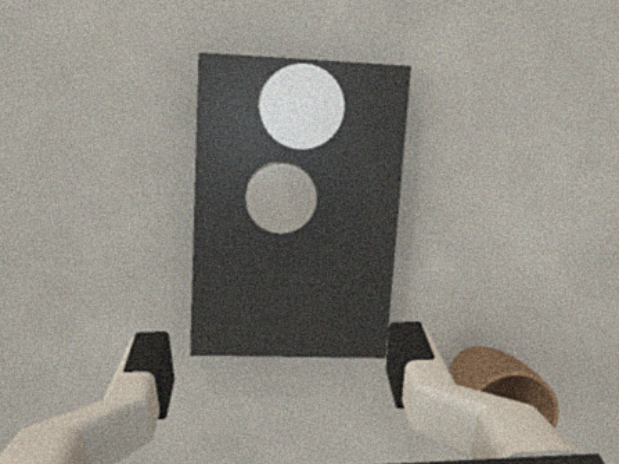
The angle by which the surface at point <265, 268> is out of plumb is 90°.
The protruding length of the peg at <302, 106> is 5.6 centimeters.
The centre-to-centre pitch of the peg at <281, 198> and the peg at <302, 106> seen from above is 4.4 centimeters.
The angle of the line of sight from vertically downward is 16°.
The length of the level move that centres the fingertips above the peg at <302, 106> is 7.0 centimeters.
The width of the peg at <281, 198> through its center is 3.3 centimeters.
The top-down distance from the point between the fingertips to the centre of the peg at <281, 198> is 2.6 centimeters.
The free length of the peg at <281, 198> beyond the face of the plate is 1.0 centimeters.
